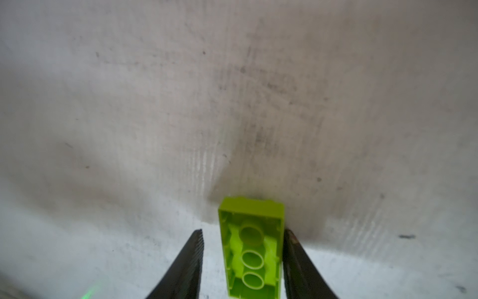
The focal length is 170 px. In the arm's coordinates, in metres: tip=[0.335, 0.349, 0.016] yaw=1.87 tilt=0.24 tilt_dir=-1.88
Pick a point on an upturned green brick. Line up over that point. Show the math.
Upturned green brick: pixel (252, 259)
Where the gripper would land: (244, 241)
Gap right in the image ~ 0.006 m
Gap up in the image ~ -0.005 m
Image right, in the arm's axes = (cos(yaw), sin(yaw)) = (cos(1.87), sin(1.87)) = (-0.295, 0.956)
Image up, in the arm's axes = (-sin(yaw), cos(yaw)) = (-0.956, -0.295)
Move = gap right * image right + gap up * image up = 0.006 * (-0.295, 0.956) + (-0.005) * (-0.956, -0.295) = (0.003, 0.007) m
Goal = tip + move = (0.335, 0.349) + (0.003, 0.007) = (0.338, 0.356) m
Distance to move = sqrt(0.003**2 + 0.007**2) = 0.008 m
Lined up before moving (within 0.02 m)? 0.008 < 0.02, so yes
